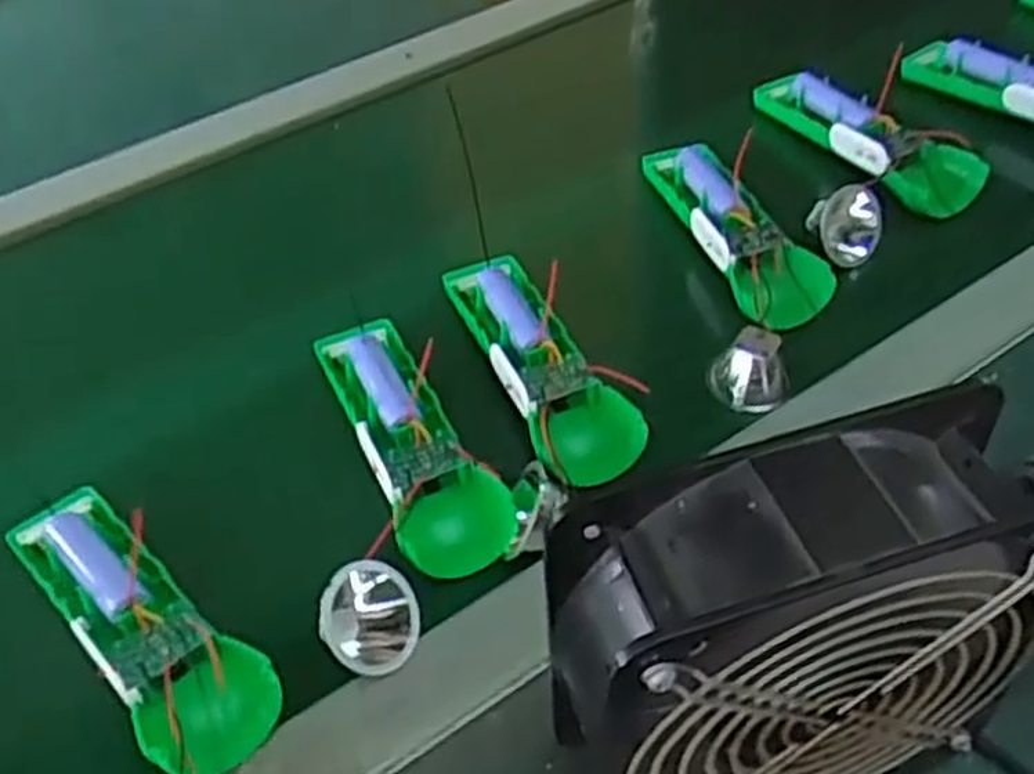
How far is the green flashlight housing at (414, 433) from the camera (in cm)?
49.7
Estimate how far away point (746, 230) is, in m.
0.56
